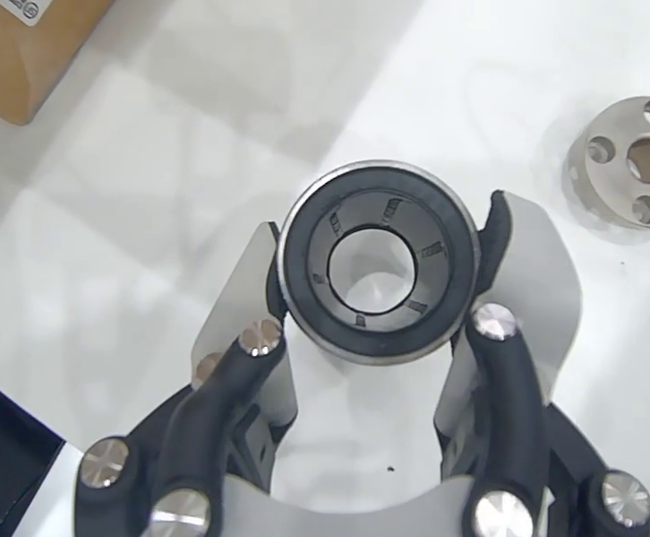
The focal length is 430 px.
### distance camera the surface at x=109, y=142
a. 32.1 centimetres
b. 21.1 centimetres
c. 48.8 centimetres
b

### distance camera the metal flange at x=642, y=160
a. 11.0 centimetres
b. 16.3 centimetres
b

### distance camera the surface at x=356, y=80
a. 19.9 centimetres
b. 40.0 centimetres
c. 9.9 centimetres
a

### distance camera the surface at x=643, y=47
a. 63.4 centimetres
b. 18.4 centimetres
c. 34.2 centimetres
b

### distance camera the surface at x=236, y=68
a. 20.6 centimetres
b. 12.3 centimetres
a

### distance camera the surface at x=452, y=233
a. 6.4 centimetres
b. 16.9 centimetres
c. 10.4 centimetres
c

